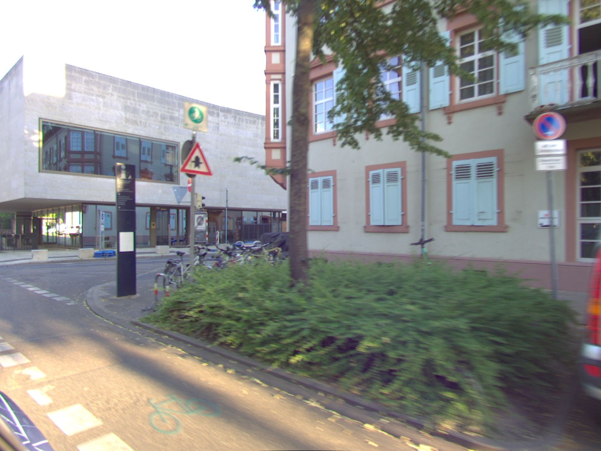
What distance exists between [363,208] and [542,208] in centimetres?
471

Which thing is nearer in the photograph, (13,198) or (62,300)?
(62,300)

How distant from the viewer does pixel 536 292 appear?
5.34 metres

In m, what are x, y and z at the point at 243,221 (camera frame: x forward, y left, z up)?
(54.10, 8.18, 0.53)

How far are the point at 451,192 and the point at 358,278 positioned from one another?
187 inches

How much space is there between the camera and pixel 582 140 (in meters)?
7.83

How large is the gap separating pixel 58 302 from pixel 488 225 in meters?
9.87

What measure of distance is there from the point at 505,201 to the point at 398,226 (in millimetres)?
2846

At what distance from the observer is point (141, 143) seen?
37052 mm

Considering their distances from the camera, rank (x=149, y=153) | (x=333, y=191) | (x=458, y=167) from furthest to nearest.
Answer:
(x=149, y=153) → (x=333, y=191) → (x=458, y=167)

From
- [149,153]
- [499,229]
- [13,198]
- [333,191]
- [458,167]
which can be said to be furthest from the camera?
[149,153]

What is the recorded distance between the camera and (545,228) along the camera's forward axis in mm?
8257

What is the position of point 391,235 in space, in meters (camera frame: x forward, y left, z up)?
(10.83, -2.68, -0.29)

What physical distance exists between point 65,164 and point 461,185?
36775mm

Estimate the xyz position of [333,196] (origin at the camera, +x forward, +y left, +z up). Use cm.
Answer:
(1224, -111, 91)

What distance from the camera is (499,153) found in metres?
8.87

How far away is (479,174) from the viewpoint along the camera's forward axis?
9166 mm

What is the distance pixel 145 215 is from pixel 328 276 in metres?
40.1

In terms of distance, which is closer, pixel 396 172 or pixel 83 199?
pixel 396 172

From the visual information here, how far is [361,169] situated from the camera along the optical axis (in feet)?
37.8

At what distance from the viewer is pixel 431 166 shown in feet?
33.0

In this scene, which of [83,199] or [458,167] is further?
[83,199]

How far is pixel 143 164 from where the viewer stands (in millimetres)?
37321
